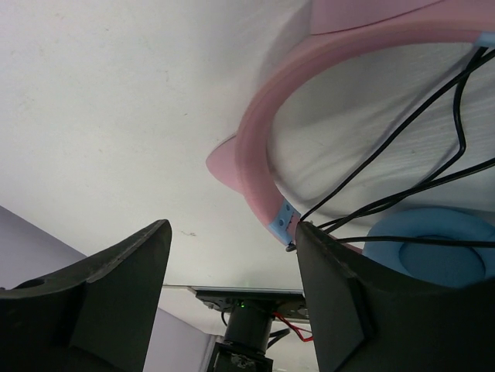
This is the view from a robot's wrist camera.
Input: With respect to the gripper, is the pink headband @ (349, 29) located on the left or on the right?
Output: Right
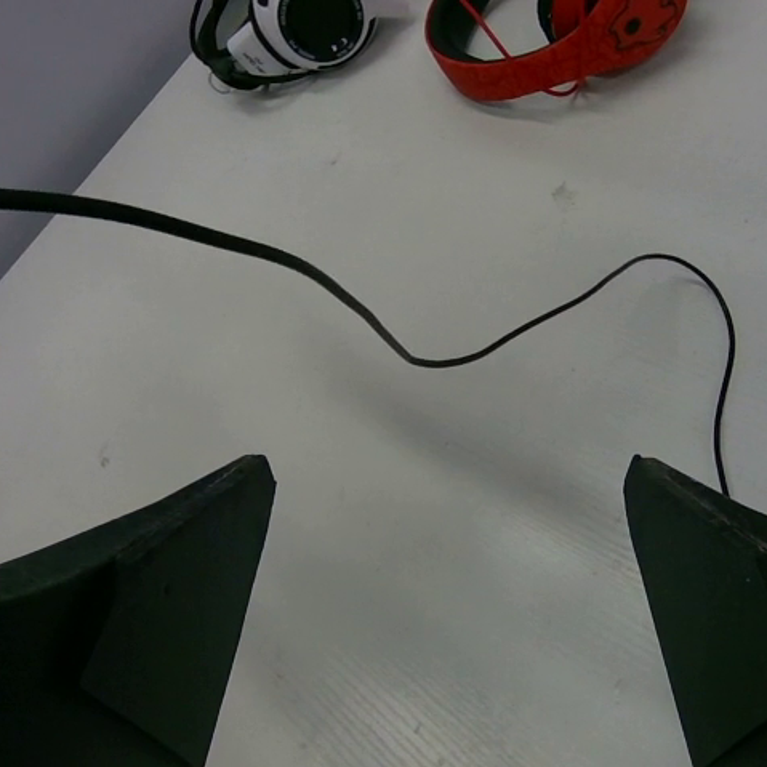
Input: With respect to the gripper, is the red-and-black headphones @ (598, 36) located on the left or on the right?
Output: Right
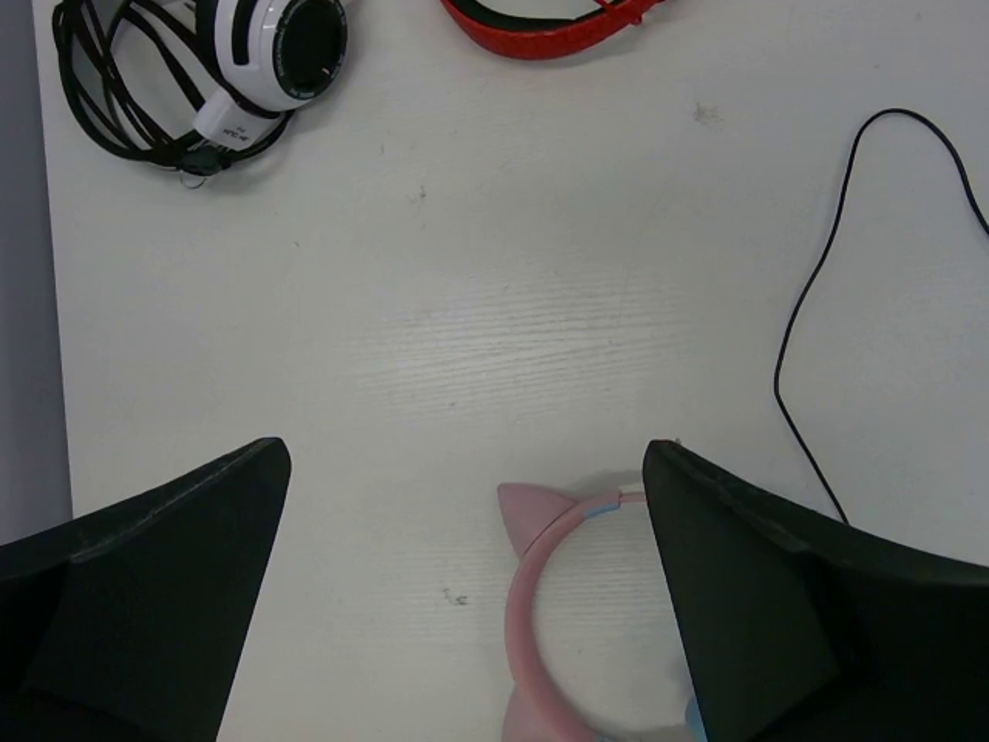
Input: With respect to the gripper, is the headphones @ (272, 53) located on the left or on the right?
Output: Left
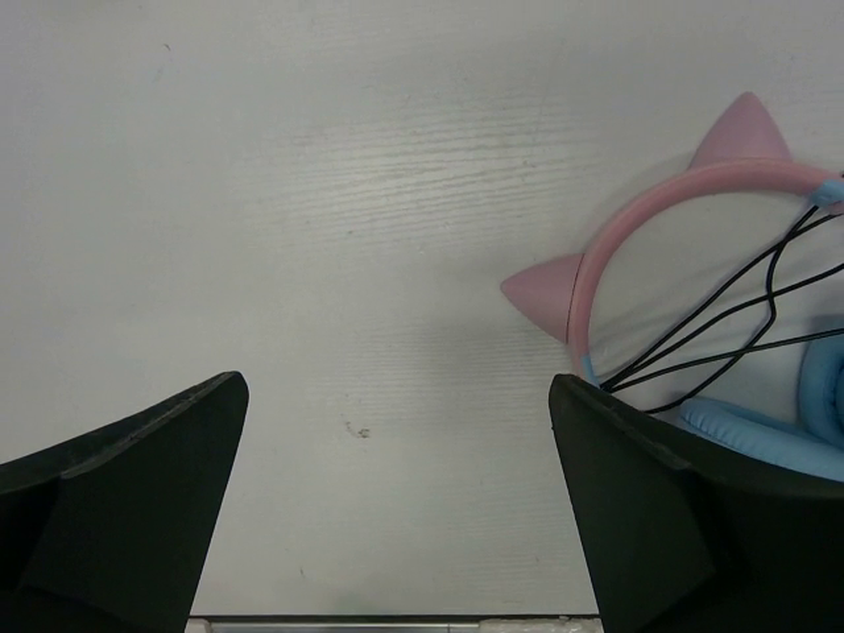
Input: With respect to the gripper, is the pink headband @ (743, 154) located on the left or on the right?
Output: Right
